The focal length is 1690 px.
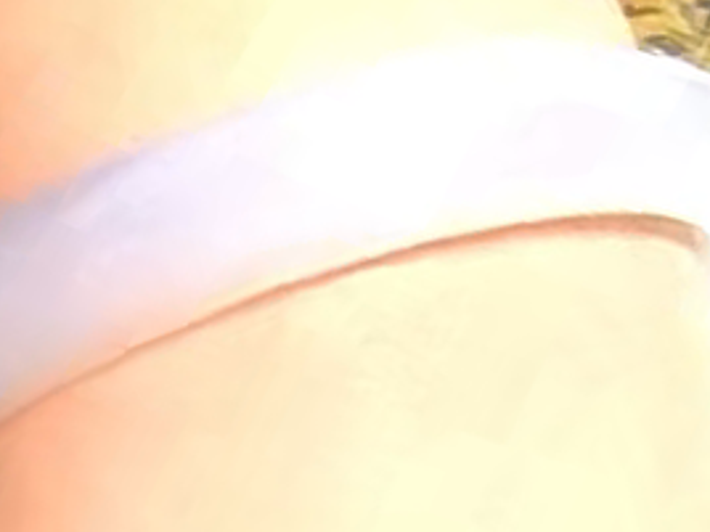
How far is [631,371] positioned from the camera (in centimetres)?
12.1

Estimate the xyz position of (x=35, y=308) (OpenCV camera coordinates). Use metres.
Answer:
(-0.021, 0.003, 0.115)

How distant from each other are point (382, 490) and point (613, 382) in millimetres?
19

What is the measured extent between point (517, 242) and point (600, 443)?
15mm

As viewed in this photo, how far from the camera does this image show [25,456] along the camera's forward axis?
4.49 inches

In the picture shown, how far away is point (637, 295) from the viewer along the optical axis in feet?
0.400

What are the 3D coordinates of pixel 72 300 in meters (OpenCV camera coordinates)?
(-0.019, 0.002, 0.114)

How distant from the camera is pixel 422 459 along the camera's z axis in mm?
114

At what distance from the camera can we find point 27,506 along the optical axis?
0.371 ft

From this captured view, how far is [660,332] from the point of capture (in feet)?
0.405

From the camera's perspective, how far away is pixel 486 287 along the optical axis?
11.5 centimetres

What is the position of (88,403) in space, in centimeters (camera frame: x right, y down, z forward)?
(-1.8, 0.9, 11.3)

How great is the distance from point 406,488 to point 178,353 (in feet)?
0.058

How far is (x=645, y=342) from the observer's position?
122mm

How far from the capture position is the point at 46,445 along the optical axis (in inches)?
4.47
